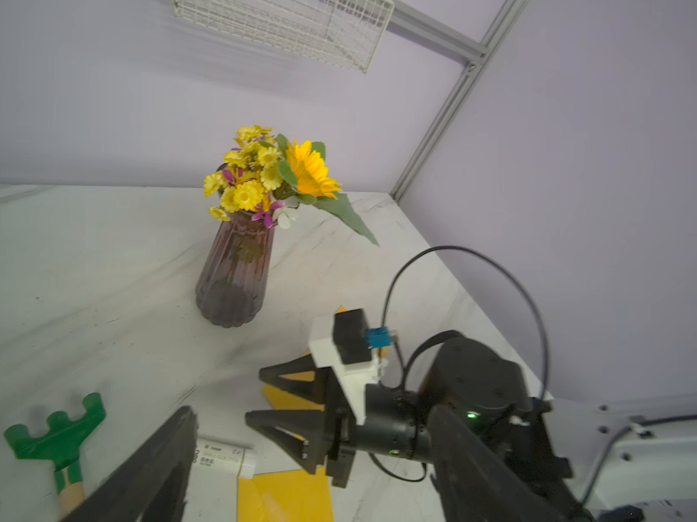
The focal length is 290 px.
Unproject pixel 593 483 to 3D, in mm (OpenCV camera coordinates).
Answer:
(182, 157, 245)

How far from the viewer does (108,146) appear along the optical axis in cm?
46.8

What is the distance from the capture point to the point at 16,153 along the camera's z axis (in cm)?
40.6

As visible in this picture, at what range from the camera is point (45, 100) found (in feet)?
1.258

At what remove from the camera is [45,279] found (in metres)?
0.350

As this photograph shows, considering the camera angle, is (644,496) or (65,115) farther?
(65,115)

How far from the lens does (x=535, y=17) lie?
2.211 feet

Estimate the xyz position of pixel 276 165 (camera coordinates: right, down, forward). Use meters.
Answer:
(-0.067, -0.082, 0.261)

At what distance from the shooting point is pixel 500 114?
0.743m

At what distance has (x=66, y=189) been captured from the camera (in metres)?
0.446

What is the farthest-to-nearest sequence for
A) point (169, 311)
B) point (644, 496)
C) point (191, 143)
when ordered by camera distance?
point (191, 143)
point (169, 311)
point (644, 496)

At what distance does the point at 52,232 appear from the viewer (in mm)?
390

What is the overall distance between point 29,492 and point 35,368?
0.384ft

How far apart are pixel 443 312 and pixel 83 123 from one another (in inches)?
29.57

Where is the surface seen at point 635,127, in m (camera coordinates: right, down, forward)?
(0.502, -0.222, 0.577)

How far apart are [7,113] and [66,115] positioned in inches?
2.72

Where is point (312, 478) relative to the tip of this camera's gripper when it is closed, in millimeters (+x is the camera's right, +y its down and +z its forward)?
(-34, 198, 260)

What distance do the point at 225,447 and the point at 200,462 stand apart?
0.029 meters

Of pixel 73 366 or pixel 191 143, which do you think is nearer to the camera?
pixel 73 366

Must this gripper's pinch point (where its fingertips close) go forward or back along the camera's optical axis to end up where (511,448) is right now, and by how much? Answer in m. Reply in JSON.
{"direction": "forward", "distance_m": 0.167}

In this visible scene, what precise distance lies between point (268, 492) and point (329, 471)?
0.122 metres

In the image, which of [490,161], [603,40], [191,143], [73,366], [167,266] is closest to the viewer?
[73,366]

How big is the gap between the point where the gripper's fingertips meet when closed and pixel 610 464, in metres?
0.270

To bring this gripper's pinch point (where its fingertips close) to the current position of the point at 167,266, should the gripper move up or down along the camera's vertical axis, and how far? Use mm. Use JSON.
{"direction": "up", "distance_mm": 42}

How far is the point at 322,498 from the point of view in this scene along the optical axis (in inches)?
13.69

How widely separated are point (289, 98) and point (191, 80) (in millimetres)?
188
